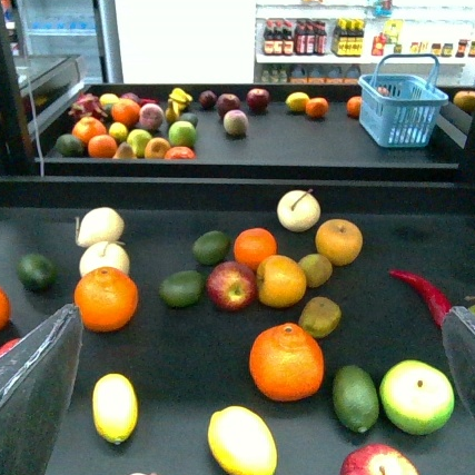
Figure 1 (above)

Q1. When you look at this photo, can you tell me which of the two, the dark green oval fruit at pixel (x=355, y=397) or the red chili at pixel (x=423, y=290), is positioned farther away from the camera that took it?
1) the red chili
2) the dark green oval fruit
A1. 1) the red chili

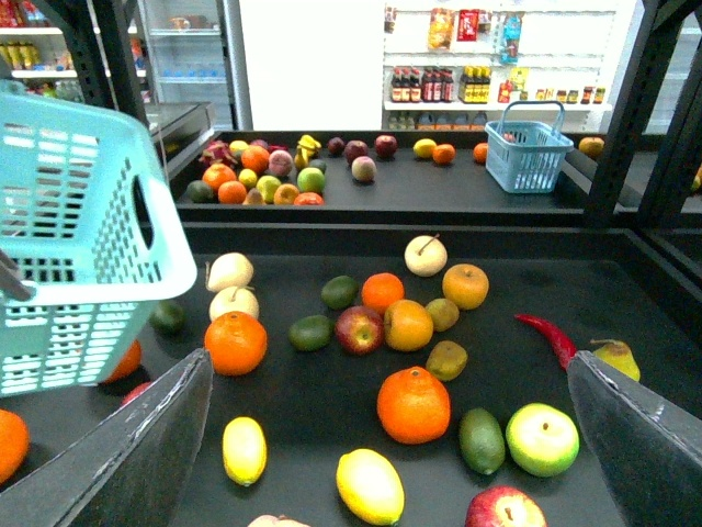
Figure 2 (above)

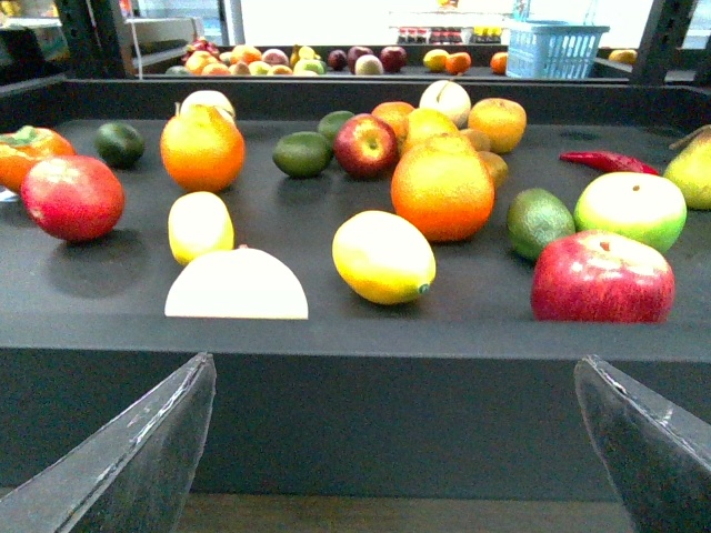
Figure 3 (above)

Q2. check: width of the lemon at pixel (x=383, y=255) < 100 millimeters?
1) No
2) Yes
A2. 2) Yes

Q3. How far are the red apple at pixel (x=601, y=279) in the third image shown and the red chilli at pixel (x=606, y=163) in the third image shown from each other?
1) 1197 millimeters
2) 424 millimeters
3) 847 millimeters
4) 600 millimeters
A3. 2) 424 millimeters

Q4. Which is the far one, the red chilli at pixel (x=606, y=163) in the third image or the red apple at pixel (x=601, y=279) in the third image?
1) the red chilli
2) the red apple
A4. 1) the red chilli

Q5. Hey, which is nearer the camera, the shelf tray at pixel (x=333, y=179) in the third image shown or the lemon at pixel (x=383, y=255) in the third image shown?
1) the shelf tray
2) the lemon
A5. 2) the lemon

